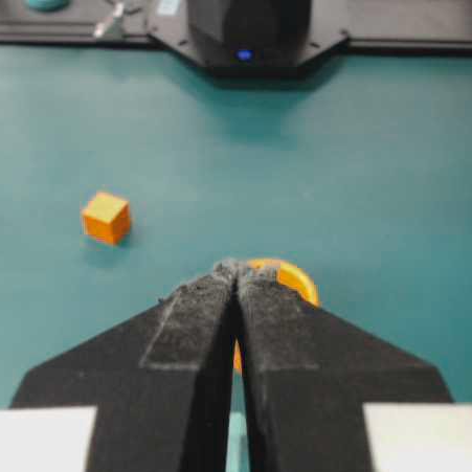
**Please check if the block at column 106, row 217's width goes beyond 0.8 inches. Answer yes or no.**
Yes.

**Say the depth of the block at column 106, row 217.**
Approximately 19.2 inches.

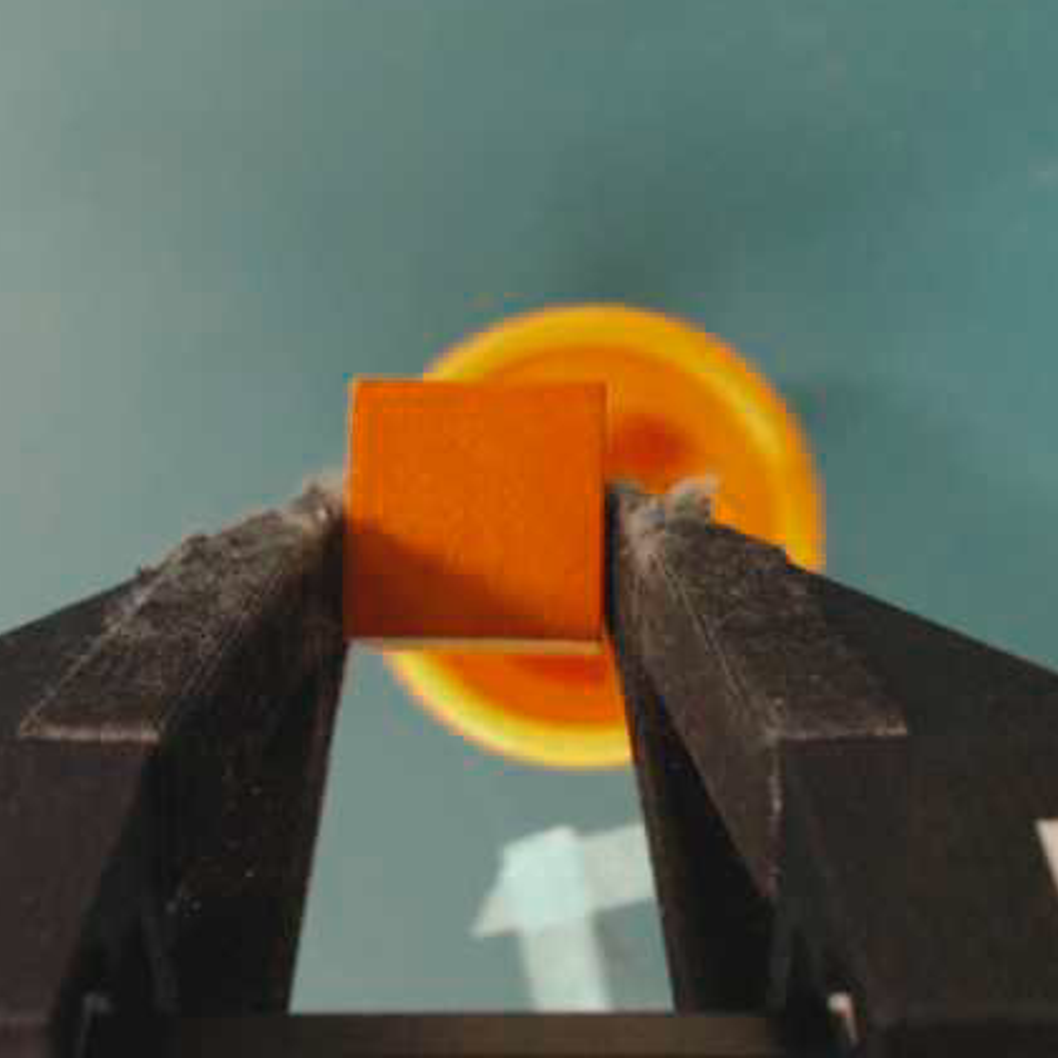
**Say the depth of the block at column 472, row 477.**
Approximately 6.2 inches.

